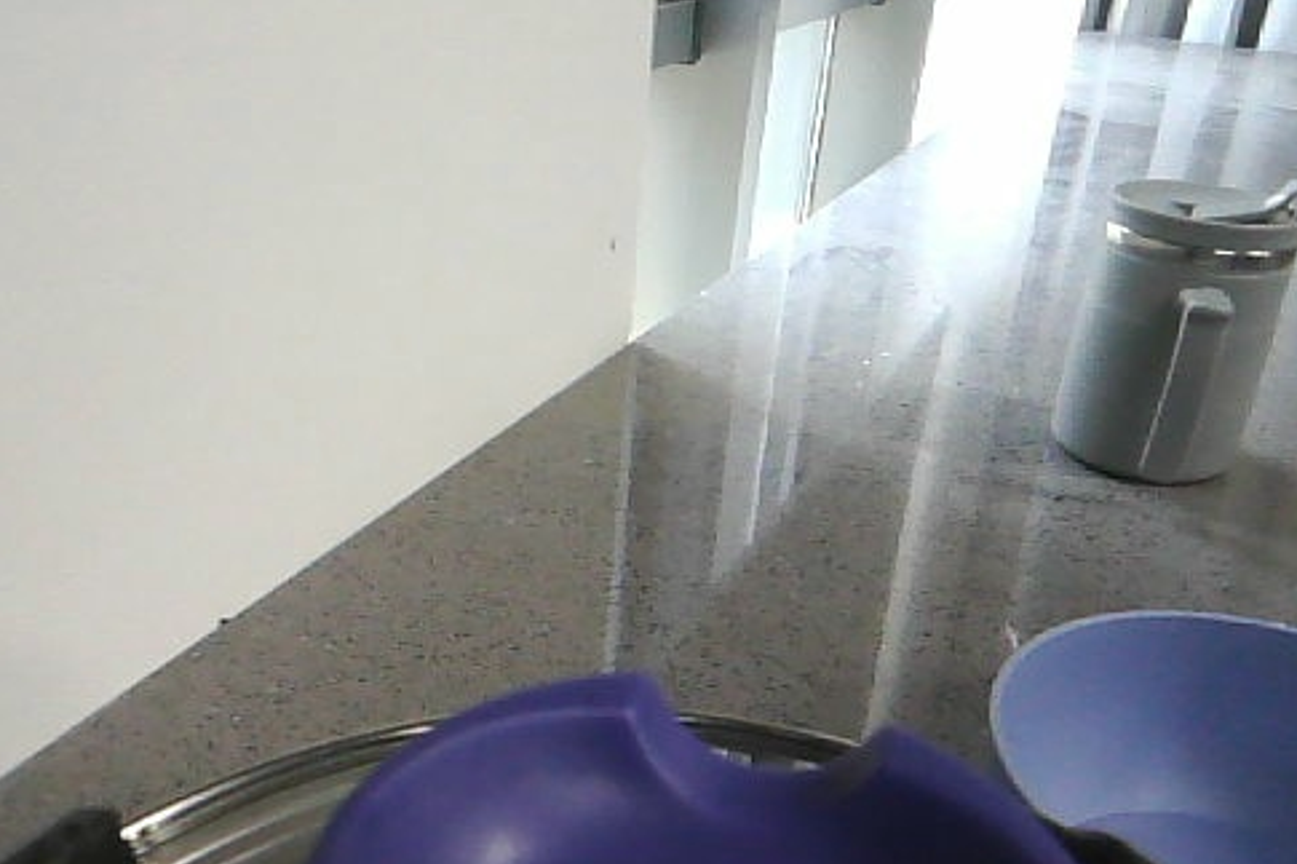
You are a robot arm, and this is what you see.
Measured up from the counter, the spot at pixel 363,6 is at 196 mm.
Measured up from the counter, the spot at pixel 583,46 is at 164 mm.
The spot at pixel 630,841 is 185 mm above the counter.
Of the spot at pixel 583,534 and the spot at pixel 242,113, the spot at pixel 242,113 is higher.
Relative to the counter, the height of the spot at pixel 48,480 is 85 mm.
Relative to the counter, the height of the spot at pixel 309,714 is 0 mm.
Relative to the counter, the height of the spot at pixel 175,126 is 172 mm.
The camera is 261 mm above the counter.
